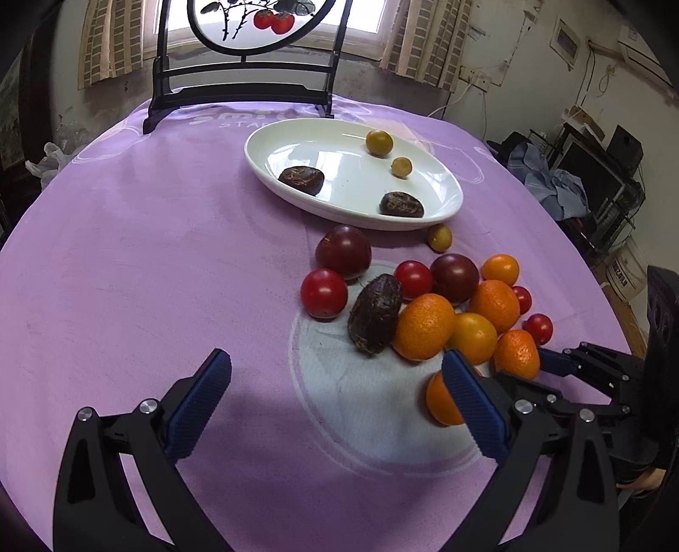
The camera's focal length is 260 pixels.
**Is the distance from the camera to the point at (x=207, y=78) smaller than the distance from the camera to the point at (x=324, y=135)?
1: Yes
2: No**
2

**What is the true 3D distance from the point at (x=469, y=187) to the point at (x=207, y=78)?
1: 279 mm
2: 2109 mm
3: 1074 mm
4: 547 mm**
3

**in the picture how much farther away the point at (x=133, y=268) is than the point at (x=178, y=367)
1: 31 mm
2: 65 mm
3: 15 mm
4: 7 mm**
1

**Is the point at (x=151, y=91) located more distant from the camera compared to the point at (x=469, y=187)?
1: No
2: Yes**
2

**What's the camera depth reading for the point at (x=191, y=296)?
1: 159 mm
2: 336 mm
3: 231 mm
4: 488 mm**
1

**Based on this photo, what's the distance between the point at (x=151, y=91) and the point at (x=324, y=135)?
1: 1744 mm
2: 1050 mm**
2

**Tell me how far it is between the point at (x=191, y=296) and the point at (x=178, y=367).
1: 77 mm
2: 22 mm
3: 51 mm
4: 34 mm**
3

